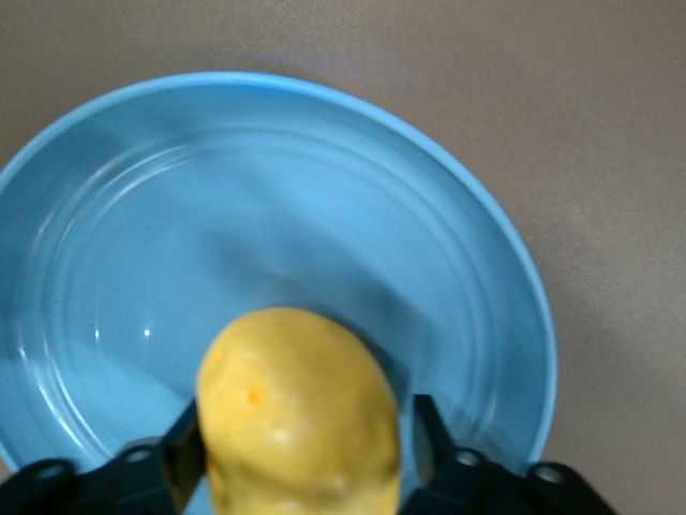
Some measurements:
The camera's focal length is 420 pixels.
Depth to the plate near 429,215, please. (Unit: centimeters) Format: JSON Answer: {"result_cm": 12.9}
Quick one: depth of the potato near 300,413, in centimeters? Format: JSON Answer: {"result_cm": 11.5}
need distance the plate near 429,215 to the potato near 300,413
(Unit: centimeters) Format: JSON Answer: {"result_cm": 7.0}
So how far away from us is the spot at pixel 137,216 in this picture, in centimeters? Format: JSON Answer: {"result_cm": 13.6}
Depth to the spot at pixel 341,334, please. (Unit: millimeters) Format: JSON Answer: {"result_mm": 134}
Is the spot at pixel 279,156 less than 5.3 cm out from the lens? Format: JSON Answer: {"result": false}
